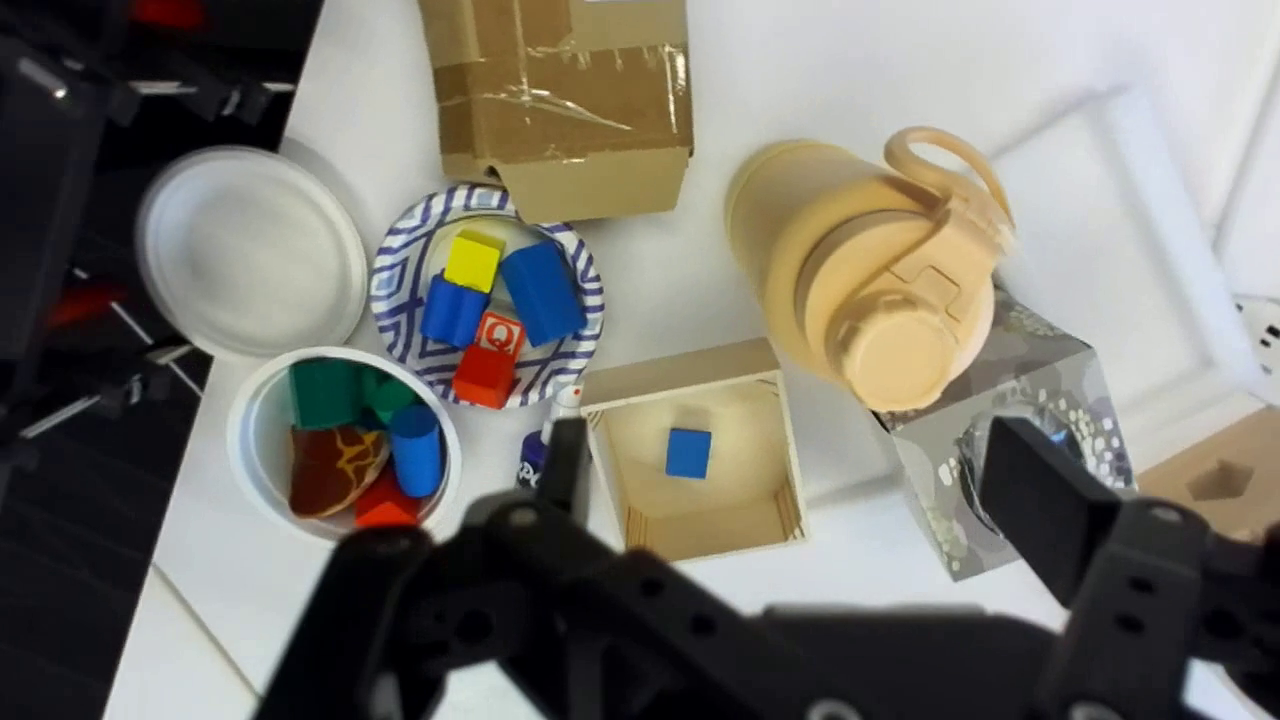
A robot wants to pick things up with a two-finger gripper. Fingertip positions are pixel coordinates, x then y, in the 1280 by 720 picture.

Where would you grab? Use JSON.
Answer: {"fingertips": [[653, 439], [723, 450]]}

